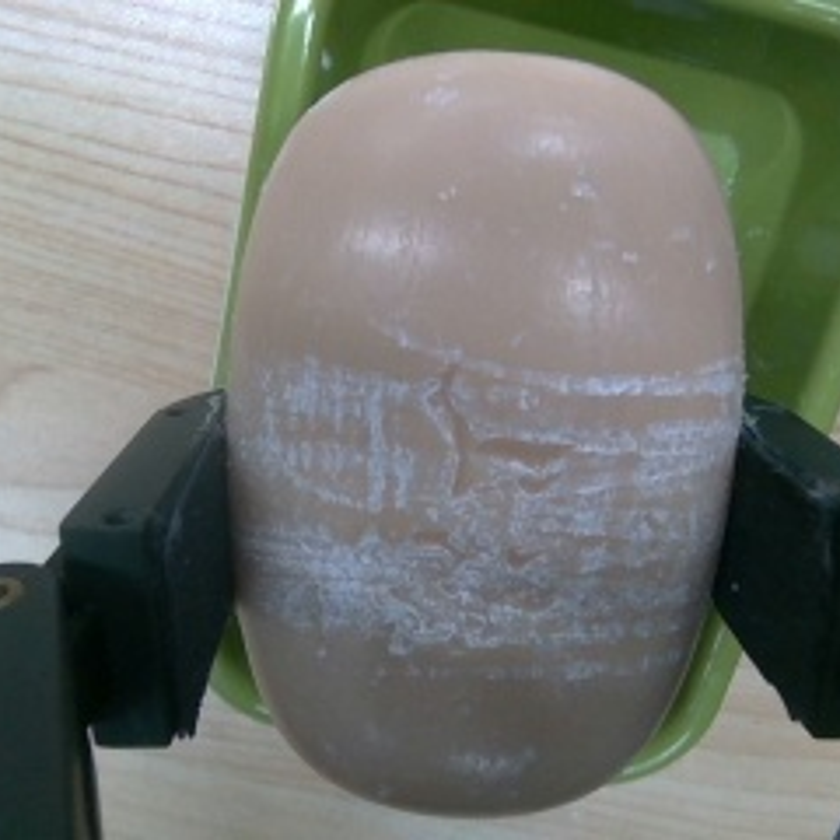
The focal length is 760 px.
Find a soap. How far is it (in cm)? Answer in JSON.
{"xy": [488, 334], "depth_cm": 7.0}
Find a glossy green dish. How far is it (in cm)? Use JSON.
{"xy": [796, 78], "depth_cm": 11.5}
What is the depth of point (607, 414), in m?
0.07
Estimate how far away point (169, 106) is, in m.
0.14
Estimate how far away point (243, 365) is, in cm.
8.0
